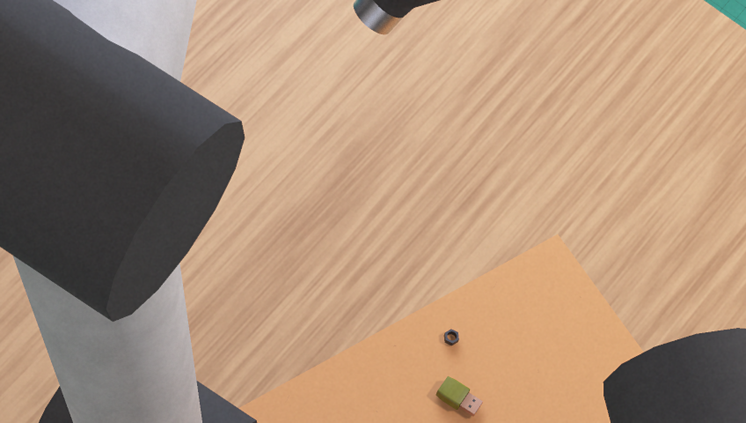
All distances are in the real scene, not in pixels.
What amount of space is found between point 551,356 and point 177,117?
729mm

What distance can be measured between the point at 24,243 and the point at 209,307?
666 millimetres

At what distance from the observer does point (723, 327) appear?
61.62 inches

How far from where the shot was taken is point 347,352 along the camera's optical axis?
1519 mm

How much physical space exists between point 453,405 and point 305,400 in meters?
0.103

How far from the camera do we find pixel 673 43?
5.491 ft

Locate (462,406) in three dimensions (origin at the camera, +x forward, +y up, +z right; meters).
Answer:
(1.503, -0.135, 0.062)

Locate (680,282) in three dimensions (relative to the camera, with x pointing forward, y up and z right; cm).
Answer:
(157.8, -5.2, 22.4)

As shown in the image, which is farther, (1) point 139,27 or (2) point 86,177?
(1) point 139,27

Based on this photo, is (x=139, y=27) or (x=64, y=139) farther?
(x=139, y=27)

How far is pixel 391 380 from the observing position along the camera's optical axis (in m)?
1.513

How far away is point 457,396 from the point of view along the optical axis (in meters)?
1.503

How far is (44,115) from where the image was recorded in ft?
2.760

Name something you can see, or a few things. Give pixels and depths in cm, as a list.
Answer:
- plug (458,396): 150.3 cm

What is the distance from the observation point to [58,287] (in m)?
0.940

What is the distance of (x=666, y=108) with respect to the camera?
1.645 m

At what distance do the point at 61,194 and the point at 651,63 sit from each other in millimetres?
895

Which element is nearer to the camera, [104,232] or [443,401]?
[104,232]
